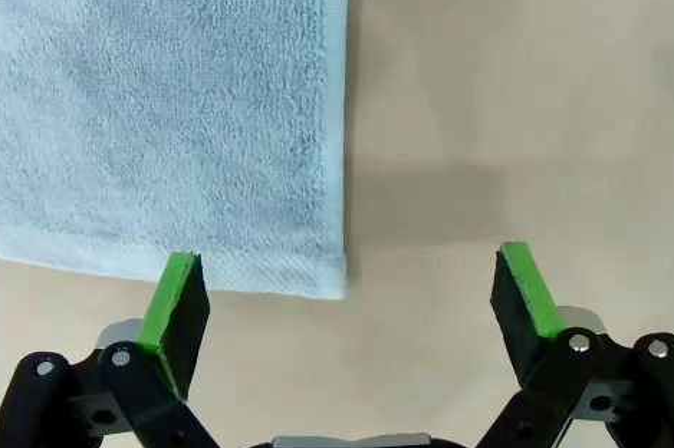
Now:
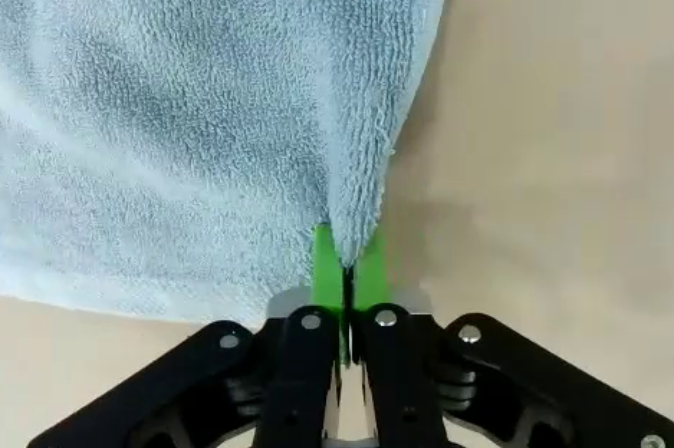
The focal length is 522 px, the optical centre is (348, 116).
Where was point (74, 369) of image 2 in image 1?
[22, 316]
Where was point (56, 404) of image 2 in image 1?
[8, 350]
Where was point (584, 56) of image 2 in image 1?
[470, 43]
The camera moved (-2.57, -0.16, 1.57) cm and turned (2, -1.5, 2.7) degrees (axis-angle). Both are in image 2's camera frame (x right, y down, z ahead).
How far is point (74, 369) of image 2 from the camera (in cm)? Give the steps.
In image 1: (22, 316)
Lens distortion: too large to triangulate
Depth by eye ≈ 19.3 cm
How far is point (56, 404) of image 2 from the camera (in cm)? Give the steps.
In image 1: (8, 350)
Lens distortion: too large to triangulate
Depth by eye ≈ 20.5 cm
